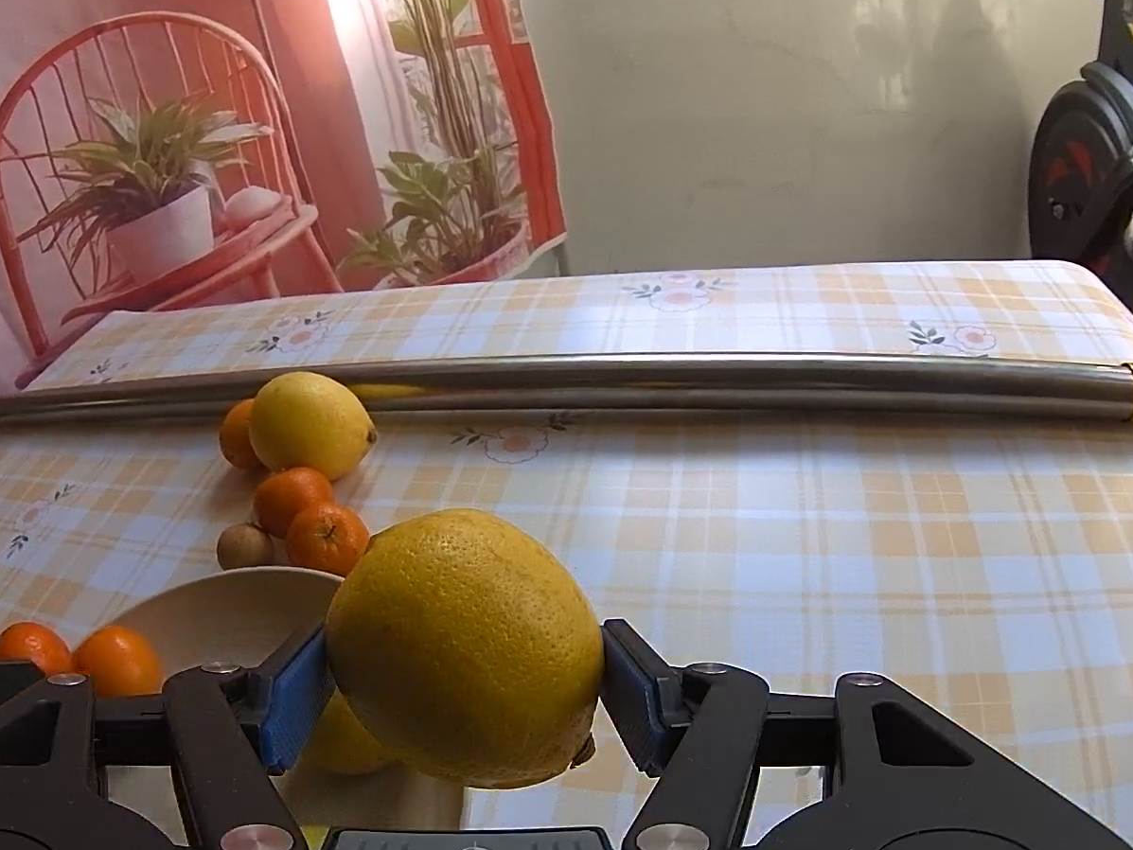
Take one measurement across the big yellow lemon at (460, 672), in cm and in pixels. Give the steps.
Actual span ≈ 5.0 cm
Opposite edges: (445, 781), (483, 512)
Span in the image = sqrt((483 - 445)^2 + (781 - 512)^2) = 272 px
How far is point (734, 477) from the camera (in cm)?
29.3
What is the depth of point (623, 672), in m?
0.111
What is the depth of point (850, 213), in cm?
119.7
